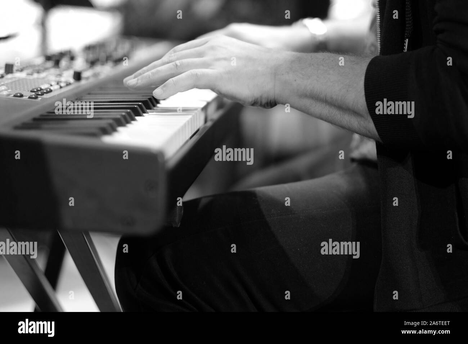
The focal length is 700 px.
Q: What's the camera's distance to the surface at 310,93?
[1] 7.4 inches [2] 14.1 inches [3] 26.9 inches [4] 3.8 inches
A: [3]
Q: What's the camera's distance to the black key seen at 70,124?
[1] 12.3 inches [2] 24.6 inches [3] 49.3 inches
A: [2]
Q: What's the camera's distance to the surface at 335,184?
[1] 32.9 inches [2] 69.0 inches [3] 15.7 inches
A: [1]
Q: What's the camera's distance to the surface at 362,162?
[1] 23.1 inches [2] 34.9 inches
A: [2]
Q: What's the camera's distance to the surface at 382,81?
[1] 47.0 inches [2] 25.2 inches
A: [2]
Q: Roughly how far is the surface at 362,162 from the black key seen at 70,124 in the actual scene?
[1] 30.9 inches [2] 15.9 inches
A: [2]
